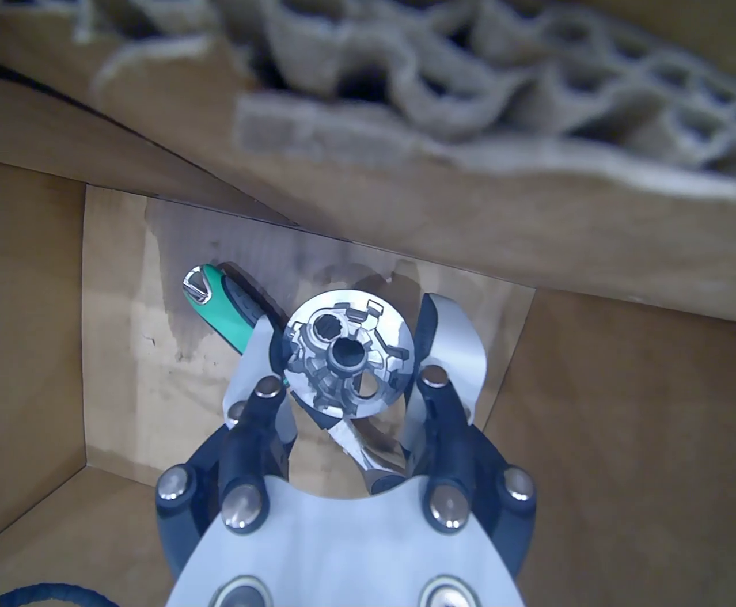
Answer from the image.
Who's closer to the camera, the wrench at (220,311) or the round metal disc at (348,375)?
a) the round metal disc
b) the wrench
a
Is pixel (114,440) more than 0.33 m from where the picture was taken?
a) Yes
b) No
b
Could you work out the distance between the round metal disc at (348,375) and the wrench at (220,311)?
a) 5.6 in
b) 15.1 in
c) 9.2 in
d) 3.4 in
d
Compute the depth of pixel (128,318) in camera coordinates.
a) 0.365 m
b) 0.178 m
b
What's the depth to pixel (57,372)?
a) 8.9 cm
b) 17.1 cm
b
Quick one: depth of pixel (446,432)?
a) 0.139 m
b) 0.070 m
b
